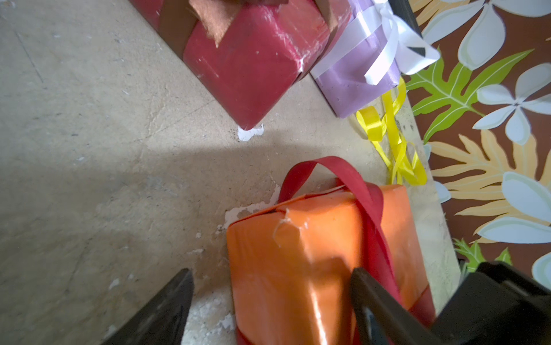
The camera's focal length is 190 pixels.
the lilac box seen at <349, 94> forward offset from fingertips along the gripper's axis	7.5 inches
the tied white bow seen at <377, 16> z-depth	8.1 inches
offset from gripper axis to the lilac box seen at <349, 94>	3.6 inches right / 2.3 inches up
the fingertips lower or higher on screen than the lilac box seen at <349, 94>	lower
